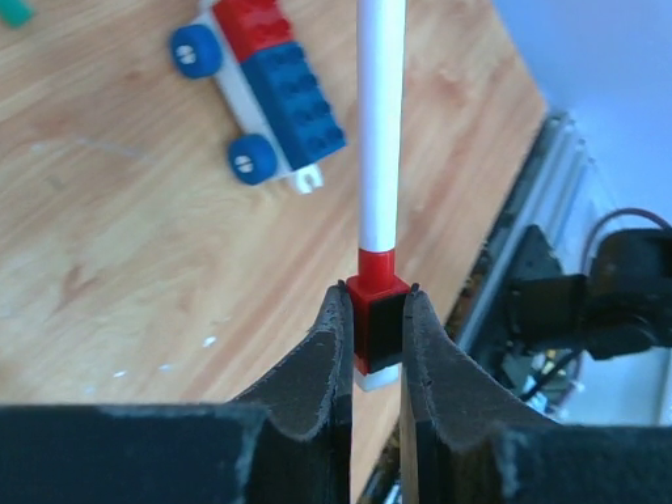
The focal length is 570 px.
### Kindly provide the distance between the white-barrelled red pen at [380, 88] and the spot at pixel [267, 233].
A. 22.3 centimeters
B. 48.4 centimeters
A.

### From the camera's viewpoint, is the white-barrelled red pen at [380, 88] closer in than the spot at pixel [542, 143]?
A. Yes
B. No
A.

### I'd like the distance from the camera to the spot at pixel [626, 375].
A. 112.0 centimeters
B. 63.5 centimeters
B.

